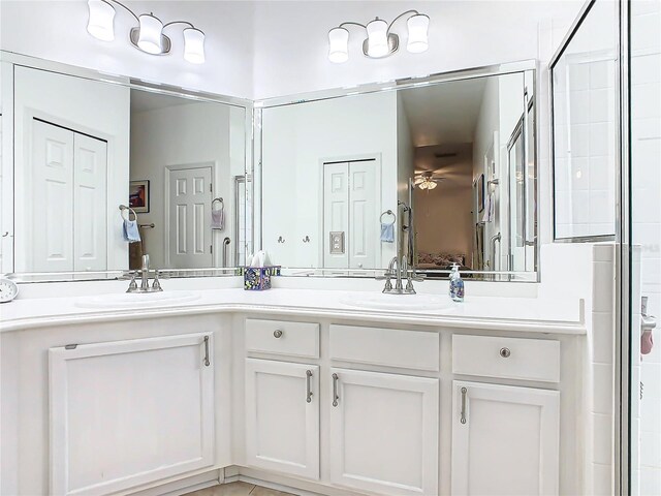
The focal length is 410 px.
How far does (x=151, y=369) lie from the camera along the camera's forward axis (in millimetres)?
1570

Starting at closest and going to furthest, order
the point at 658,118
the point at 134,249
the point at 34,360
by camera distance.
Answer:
the point at 658,118 → the point at 34,360 → the point at 134,249

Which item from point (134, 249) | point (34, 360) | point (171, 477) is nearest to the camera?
point (34, 360)

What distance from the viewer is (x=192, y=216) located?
7.18ft

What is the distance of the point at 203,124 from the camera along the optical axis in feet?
7.35

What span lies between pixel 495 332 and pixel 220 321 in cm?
106

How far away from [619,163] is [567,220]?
1.34ft

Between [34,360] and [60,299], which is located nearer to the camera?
[34,360]

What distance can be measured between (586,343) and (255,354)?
3.85 feet

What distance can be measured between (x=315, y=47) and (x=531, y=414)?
79.3 inches

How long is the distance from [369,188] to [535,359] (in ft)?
3.69

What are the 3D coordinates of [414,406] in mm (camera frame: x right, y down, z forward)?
(296, 558, 1450)

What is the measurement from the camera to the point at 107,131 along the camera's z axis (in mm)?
1997

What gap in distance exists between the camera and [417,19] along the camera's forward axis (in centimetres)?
200

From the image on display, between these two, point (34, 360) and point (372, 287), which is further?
point (372, 287)

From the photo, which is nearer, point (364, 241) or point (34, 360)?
point (34, 360)

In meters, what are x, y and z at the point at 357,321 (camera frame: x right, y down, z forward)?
(0.10, 0.27, 1.53)

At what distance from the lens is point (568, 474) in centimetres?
129

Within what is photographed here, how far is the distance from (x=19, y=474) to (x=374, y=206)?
1.73m

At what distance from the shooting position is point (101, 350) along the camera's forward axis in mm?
1474

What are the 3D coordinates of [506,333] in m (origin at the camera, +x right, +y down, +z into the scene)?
(0.57, 0.28, 1.34)

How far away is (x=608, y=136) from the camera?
4.26ft

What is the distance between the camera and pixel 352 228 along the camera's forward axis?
2146mm
